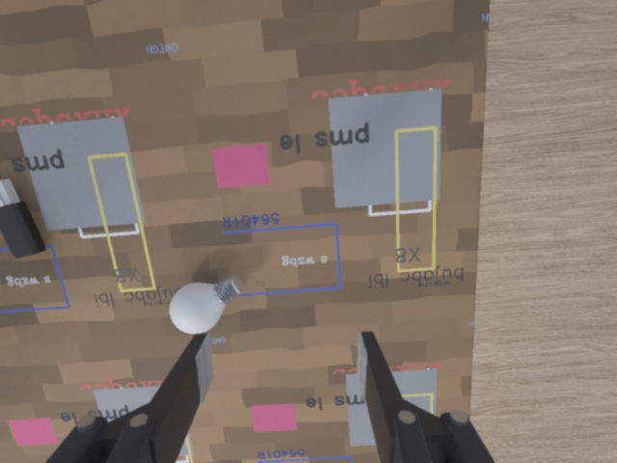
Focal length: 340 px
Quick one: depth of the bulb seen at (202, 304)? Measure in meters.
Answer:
About 0.203 meters from the camera.
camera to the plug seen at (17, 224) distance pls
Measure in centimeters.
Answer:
20.8 centimeters or so.
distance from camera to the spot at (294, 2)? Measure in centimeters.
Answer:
Depth: 18.5 centimeters.
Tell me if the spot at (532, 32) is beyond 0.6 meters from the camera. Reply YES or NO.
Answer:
YES
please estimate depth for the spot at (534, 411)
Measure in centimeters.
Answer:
138.0 centimeters, roughly.
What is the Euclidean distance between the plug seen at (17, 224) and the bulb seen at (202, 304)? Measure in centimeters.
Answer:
Just about 12.6 centimeters.
